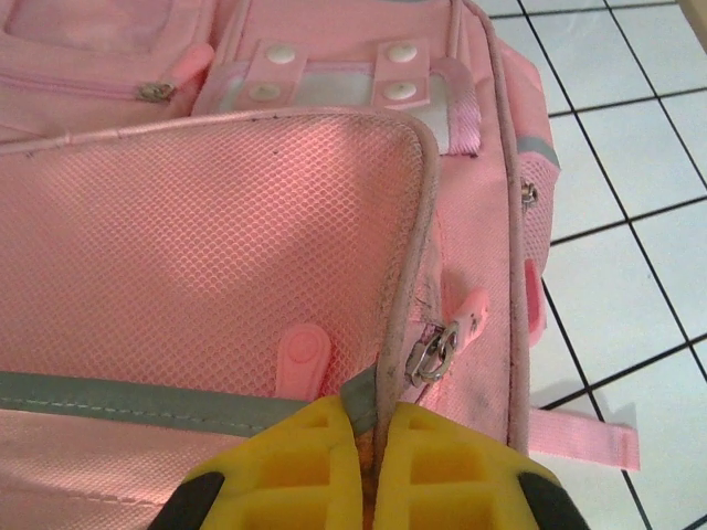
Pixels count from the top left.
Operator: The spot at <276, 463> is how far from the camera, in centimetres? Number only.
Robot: 7.1
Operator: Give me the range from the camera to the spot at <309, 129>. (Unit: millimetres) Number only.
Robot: 149
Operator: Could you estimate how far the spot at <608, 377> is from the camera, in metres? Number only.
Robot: 0.295
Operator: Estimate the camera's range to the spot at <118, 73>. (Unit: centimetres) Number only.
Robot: 19.8
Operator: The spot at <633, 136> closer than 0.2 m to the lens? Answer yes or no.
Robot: No
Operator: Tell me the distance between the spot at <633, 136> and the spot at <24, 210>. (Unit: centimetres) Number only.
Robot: 42.9
